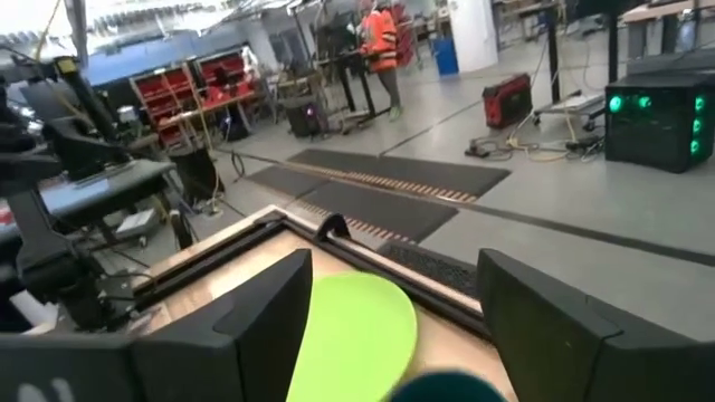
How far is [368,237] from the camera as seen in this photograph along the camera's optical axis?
88.60 inches

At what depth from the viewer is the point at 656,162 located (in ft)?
7.019

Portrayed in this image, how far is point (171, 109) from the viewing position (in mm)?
4091

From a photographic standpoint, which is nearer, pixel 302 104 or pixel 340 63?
pixel 340 63

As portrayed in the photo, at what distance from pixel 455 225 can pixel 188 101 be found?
3.514m

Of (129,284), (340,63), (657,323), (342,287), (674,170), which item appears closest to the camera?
(342,287)

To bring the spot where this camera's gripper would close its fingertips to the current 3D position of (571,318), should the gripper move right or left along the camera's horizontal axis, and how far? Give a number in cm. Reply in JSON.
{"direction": "right", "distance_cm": 2.6}

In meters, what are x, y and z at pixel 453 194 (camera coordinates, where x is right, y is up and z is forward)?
(0.633, 0.057, 2.512)

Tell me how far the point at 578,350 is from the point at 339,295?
488 millimetres

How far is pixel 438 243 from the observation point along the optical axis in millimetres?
2030

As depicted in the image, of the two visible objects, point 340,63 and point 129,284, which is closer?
point 129,284

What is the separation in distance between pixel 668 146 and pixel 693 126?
0.154 metres

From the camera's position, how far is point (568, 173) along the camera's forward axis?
2.408 m

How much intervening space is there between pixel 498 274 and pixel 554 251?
1911 mm

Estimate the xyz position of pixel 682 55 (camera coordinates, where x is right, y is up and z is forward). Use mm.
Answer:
(1961, 907, 2193)

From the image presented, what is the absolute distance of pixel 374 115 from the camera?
461.0 cm

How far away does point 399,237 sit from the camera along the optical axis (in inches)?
85.21

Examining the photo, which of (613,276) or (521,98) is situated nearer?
(613,276)

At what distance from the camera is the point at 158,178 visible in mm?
1074

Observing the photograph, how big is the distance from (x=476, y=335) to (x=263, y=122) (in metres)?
5.380

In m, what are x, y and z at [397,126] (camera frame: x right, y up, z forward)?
(0.414, 0.899, 4.253)

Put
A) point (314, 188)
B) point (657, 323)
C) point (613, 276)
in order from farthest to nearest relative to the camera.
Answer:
1. point (314, 188)
2. point (613, 276)
3. point (657, 323)

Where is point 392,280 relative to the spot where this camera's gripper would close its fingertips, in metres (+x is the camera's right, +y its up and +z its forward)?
(0.032, -0.090, 0.396)

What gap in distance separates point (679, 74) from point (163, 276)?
2.786 m

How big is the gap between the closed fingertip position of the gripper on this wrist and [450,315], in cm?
34.6

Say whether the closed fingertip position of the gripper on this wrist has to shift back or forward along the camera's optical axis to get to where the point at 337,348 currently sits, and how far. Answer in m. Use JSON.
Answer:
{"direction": "forward", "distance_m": 0.327}

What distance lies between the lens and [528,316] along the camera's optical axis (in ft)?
0.248
